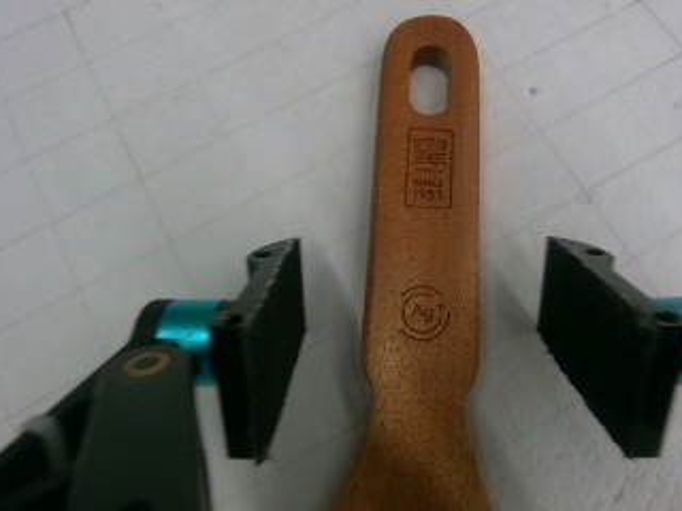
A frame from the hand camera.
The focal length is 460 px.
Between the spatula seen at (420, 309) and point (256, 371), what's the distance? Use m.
They're about 0.042 meters apart.
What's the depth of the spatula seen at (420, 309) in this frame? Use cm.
I'd say 9.7 centimeters.
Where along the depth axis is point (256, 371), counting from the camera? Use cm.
6.7 centimeters, roughly.
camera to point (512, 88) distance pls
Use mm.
The camera is 119 millimeters from point (512, 88).
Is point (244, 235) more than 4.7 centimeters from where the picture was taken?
Yes
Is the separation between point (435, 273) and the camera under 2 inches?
No
